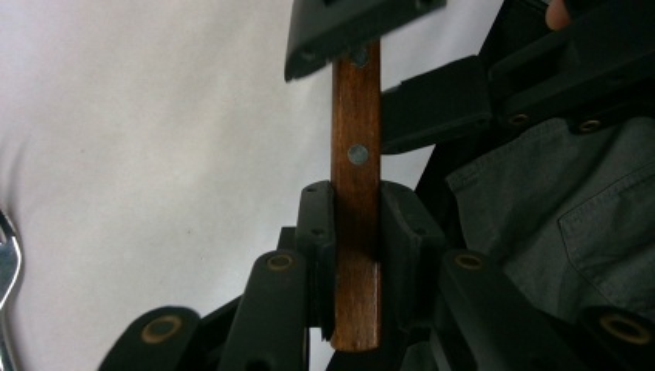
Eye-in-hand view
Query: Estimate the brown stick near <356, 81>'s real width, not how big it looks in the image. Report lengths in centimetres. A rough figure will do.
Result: About 1 centimetre.
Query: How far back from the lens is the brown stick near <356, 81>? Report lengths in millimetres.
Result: About 86 millimetres.
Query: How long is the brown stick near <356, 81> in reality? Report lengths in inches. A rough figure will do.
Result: About 3 inches.
